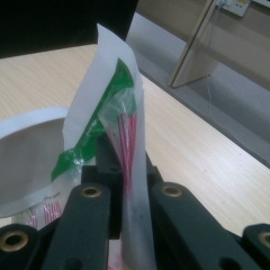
<question>the white lid at <15, 163> further than 0.9 ft from cam
(A) No
(B) Yes</question>
<answer>(A) No</answer>
<question>Measure the spot at pixel <252, 83> to the white lid at <15, 163>, straight line.
(A) 8.3 ft
(B) 4.0 ft</question>
<answer>(A) 8.3 ft</answer>
<question>Tell me the distance from the camera to the spot at pixel <148, 236>.
(A) 0.2 ft
(B) 0.1 ft</question>
<answer>(A) 0.2 ft</answer>
<question>Out of the spot at pixel <176, 89> and the spot at pixel <58, 125>, which one is the farther away?
(A) the spot at pixel <58, 125>
(B) the spot at pixel <176, 89></question>
<answer>(B) the spot at pixel <176, 89></answer>
<question>Need to know if the spot at pixel <256, 28> is further from the camera than the spot at pixel <219, 74>.
(A) No
(B) Yes</question>
<answer>(A) No</answer>
<question>What's the z-distance of the spot at pixel <252, 83> from the camera?
(A) 13.7 ft
(B) 7.8 ft</question>
<answer>(B) 7.8 ft</answer>
<question>What distance separates the spot at pixel <43, 33> from the camera?
(A) 3.1 ft
(B) 6.7 ft
(C) 14.3 ft
(D) 30.7 ft</question>
<answer>(A) 3.1 ft</answer>
